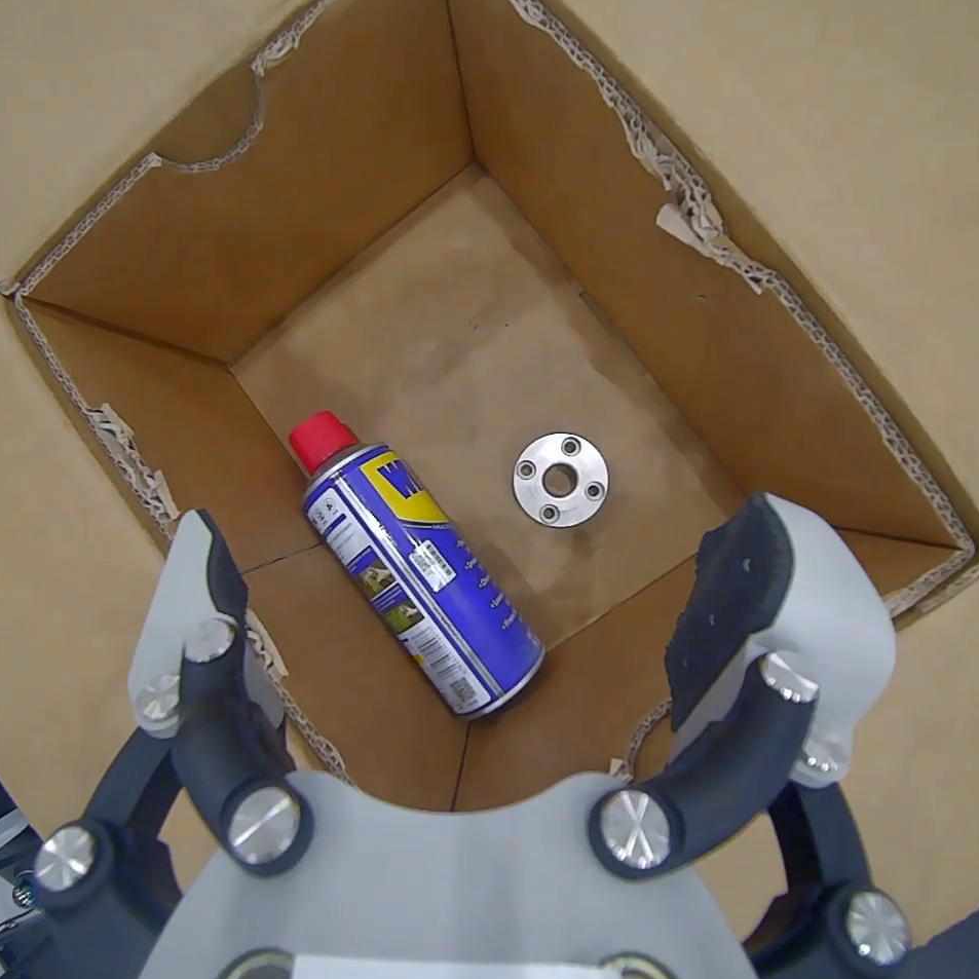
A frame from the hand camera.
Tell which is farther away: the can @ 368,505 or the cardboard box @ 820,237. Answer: can
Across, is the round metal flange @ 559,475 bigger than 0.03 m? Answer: Yes.
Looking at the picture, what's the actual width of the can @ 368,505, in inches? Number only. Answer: 2.5
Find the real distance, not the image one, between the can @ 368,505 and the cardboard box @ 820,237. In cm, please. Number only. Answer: 22.4
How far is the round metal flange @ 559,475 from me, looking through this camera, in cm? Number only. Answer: 30.4
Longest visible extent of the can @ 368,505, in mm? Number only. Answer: 195
